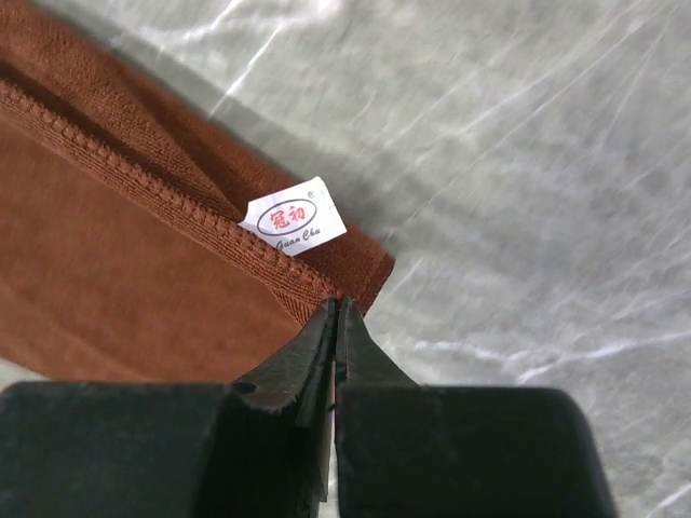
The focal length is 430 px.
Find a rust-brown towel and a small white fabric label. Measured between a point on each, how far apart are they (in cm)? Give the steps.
Rust-brown towel: at (135, 280), depth ≈ 23.3 cm
Small white fabric label: at (296, 218), depth ≈ 16.9 cm
Difference in the image plane ≈ 10.2 cm
Depth difference = 23.3 - 16.9 = 6.4 cm
Total distance = √(difference in the image plane² + depth difference²) = √(10.2² + 6.4²) = 12.0 cm
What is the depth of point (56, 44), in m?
0.17
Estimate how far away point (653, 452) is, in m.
0.26
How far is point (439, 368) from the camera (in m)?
0.24
